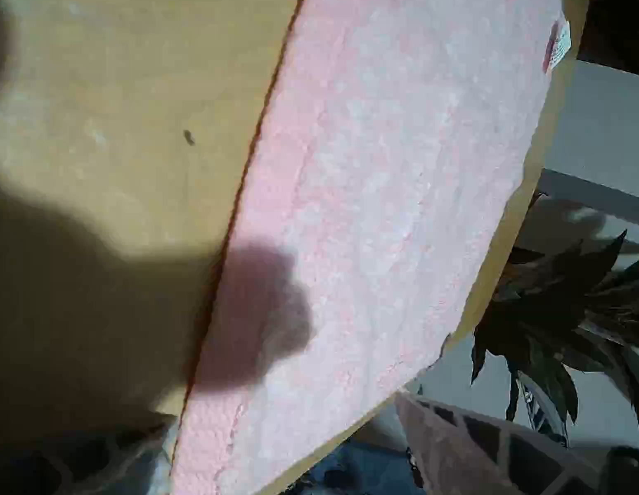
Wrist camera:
Estimate the camera's range to the white tag at (559, 44).
0.319 meters
Is the spot at pixel (143, 67) at less than 0.17 meters from the camera?
yes
Say whether the pink towel at (381, 167) sits closer to the lens than the spot at pixel (498, 205) does.
yes
In terms of distance to the camera, which is greater: the spot at pixel (191, 228) or the spot at pixel (116, 68)?
the spot at pixel (191, 228)
Which of the spot at pixel (389, 142) and the spot at pixel (528, 41) is the camera farther from?
the spot at pixel (528, 41)
So how far is the pink towel at (381, 167) from the white tag at (559, 44)?
0.282 meters
Work out how far the spot at pixel (564, 127) is from the camera's viewpoint.
0.716 meters
Estimate how far the spot at pixel (498, 205) lies from the spot at pixel (389, 142) in the physical scene.
0.241 meters
